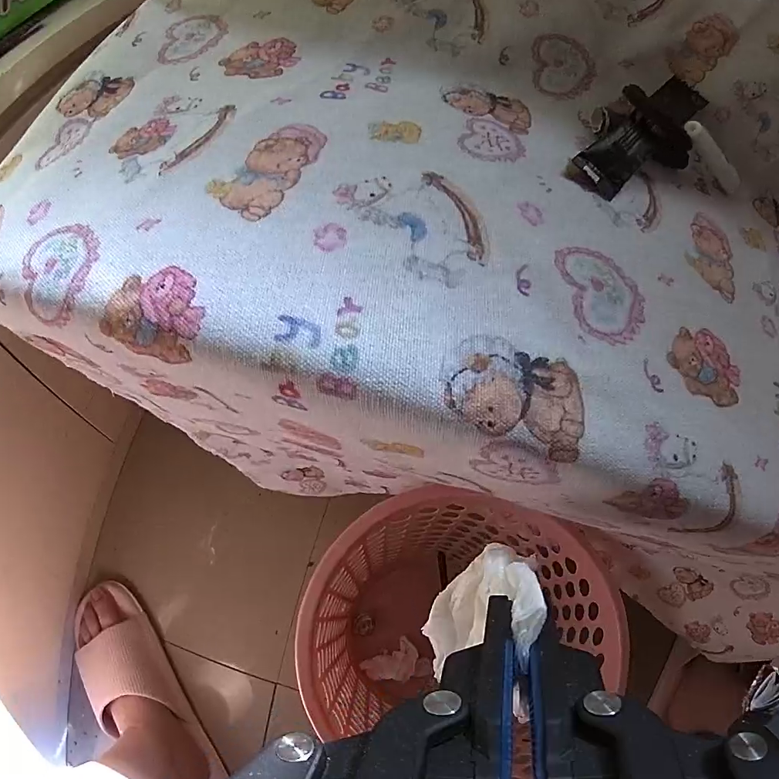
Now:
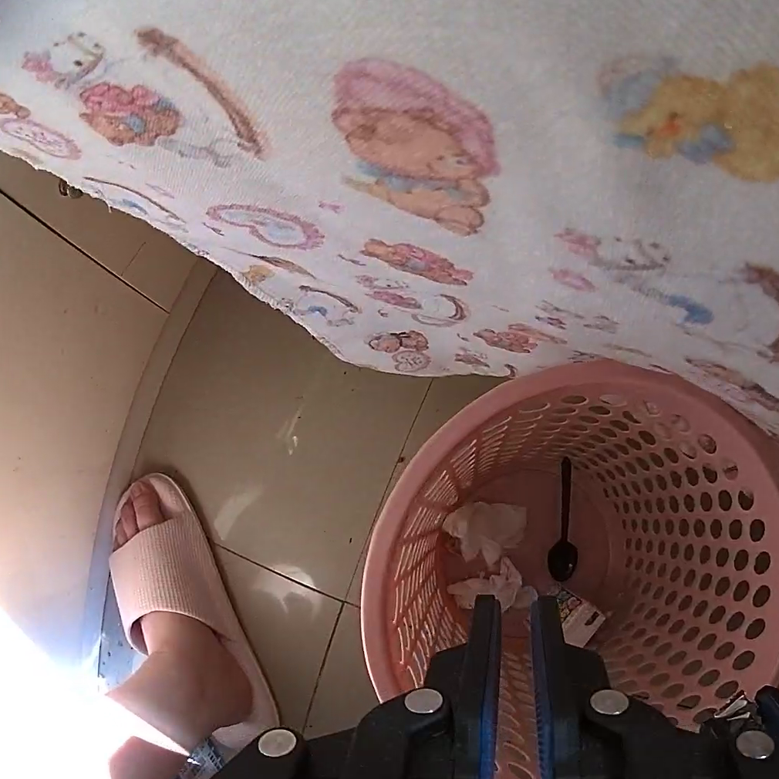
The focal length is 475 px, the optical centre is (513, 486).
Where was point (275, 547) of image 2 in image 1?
[212, 640]
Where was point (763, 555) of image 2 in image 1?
[593, 605]
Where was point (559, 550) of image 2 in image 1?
hidden
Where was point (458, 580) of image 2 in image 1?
[367, 657]
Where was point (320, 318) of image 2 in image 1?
[246, 460]
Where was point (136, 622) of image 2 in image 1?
[106, 707]
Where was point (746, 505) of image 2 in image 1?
[572, 570]
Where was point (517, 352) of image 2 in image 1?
[387, 478]
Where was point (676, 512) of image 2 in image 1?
hidden
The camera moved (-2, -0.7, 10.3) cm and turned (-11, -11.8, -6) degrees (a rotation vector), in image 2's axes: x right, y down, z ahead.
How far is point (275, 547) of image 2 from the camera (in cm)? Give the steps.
In image 1: (212, 640)
Lens distortion: too large to triangulate
Depth by eye ≈ 38.8 cm
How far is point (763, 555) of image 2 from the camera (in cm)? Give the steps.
In image 1: (593, 605)
Lens distortion: too large to triangulate
Depth by eye ≈ 26.0 cm
